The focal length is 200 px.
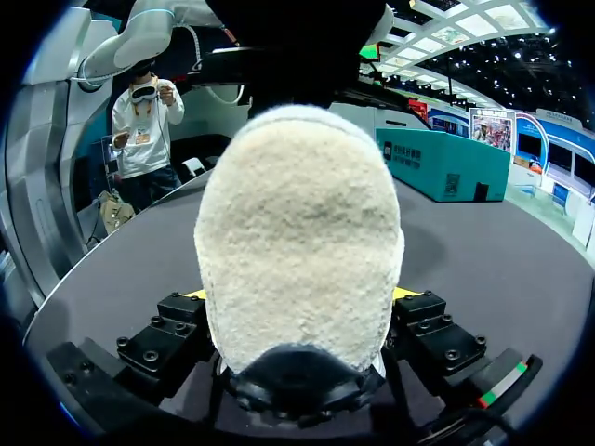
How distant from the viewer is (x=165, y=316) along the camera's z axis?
60mm

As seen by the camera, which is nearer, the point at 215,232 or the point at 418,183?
the point at 215,232

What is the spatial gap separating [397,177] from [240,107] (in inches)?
93.14

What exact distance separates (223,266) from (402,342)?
75 mm

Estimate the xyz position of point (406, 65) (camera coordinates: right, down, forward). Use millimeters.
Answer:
(2929, -4143, 3740)

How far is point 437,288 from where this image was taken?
0.135 metres

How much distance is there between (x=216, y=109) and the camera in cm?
217.6

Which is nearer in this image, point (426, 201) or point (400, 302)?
point (400, 302)

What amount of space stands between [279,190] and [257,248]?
16 mm

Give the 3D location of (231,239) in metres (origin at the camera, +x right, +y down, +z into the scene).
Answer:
(-0.019, 0.007, 0.050)

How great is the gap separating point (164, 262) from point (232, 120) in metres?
2.523

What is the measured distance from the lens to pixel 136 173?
822mm

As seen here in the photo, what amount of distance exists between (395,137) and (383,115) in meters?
2.283

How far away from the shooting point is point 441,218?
260mm

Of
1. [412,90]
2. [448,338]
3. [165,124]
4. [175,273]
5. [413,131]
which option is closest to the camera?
[448,338]

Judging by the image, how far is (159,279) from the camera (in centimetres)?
15.5

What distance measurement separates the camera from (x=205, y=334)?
0.067m

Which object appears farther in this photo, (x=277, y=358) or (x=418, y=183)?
(x=418, y=183)

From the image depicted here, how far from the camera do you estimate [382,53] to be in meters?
3.666

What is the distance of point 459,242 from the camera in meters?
0.195

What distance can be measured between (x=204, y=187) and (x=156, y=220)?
20.3 centimetres

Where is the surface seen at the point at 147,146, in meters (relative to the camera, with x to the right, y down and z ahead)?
(-0.885, -0.387, 0.824)

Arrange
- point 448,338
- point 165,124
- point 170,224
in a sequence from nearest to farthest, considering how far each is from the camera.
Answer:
point 448,338 < point 170,224 < point 165,124
